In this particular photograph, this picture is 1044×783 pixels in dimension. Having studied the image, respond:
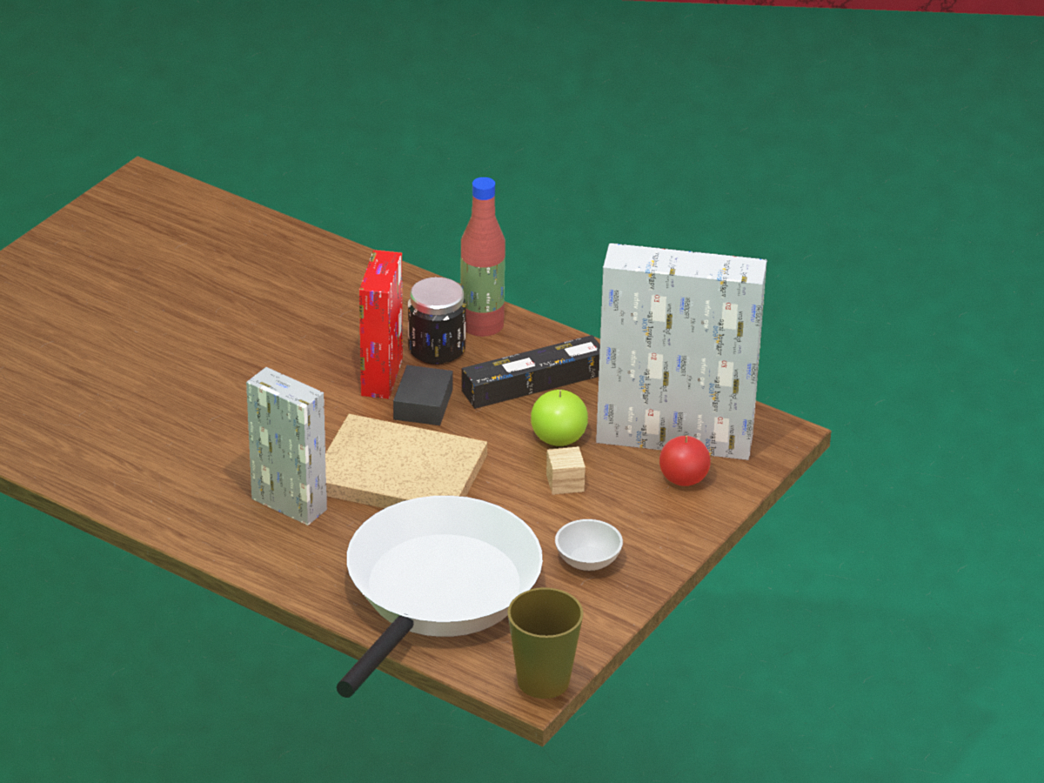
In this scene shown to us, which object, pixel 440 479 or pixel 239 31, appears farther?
pixel 239 31

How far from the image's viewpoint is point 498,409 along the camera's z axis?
398.7 cm

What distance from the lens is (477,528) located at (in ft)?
12.344

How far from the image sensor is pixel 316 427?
3.715 metres

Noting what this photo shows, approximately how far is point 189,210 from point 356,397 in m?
0.517

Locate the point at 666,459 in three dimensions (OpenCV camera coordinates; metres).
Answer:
(0.186, 0.087, 3.834)

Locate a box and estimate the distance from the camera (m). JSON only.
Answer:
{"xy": [381, 324], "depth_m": 3.928}

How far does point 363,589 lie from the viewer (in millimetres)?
3642

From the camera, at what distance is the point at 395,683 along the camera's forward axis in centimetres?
476.2

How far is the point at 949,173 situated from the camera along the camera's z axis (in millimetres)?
5996

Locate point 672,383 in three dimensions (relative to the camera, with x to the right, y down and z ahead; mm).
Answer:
(194, -11, 3854)

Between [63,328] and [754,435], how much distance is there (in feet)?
3.164

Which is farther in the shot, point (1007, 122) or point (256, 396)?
point (1007, 122)

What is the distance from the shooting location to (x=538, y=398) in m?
3.912

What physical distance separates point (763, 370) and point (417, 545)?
5.937ft

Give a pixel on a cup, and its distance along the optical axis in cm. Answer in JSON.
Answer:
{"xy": [545, 639], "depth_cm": 346.3}

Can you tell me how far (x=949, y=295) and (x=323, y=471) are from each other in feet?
7.155

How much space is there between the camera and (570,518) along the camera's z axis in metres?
3.805
